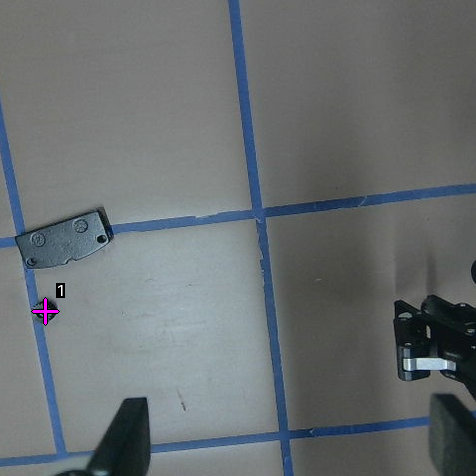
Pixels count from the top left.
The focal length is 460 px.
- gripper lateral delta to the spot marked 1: Left 22 cm
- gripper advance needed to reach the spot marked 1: 30 cm
